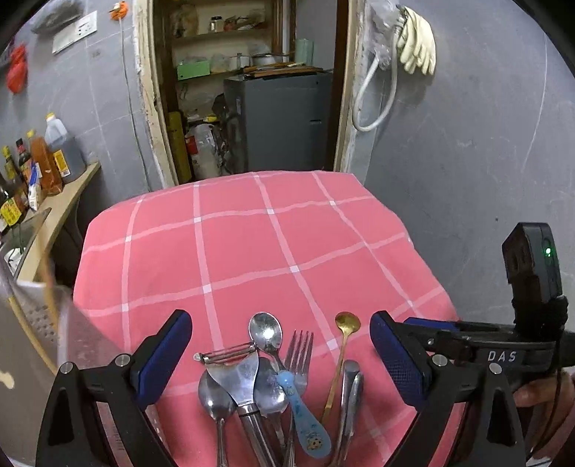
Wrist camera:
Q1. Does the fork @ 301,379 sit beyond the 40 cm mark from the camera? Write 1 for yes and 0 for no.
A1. 0

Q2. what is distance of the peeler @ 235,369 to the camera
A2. About 17.0 cm.

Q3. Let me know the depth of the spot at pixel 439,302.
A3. About 23.5 cm.

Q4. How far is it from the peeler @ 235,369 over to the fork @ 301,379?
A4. About 6.0 cm.

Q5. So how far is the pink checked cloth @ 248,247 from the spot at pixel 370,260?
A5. About 15.4 cm.

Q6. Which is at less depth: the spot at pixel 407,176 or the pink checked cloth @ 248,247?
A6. The pink checked cloth @ 248,247.

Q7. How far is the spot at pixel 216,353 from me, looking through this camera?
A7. About 18.7 cm.

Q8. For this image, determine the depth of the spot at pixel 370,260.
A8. About 27.7 cm.

